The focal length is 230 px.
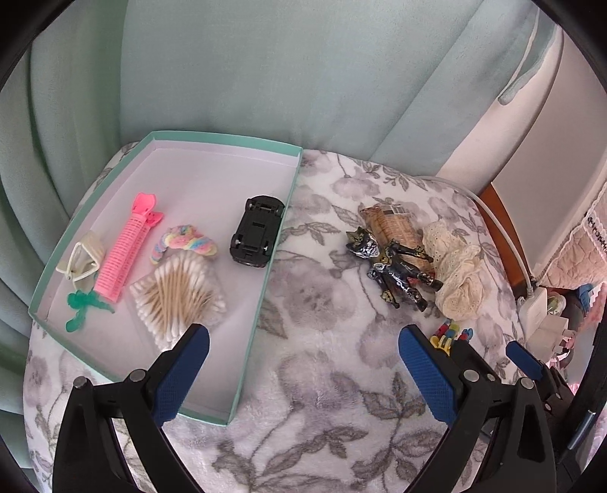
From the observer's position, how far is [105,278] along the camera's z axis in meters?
0.143

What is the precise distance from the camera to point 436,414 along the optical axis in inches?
2.42

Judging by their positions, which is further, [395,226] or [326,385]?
[395,226]

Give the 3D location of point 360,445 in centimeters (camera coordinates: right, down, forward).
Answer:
(4.5, 14.4, 13.5)

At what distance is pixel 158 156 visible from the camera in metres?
0.263

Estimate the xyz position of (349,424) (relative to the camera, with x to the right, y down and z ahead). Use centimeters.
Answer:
(3.7, 12.6, 14.4)

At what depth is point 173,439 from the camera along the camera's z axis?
0.113 metres

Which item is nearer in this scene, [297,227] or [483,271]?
[297,227]

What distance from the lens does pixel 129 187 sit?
0.741ft

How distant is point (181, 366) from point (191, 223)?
171mm

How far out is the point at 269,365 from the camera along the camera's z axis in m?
0.161

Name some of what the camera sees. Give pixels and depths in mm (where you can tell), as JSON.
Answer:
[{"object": "cream clip", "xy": [82, 258]}, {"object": "rainbow scrunchie", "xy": [186, 243], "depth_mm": 151}, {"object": "pink hair roller", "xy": [121, 250], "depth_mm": 158}, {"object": "teal box", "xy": [228, 139], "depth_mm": 265}, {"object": "green trinket", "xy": [82, 307]}, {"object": "upturned black toy car", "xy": [256, 235], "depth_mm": 187}]

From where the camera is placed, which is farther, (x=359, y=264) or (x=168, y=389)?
(x=359, y=264)

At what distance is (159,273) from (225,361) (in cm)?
8.3

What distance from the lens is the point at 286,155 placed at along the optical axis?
0.901ft

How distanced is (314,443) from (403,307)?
0.146 metres

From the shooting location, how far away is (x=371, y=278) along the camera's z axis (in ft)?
0.712

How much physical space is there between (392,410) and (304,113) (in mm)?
338
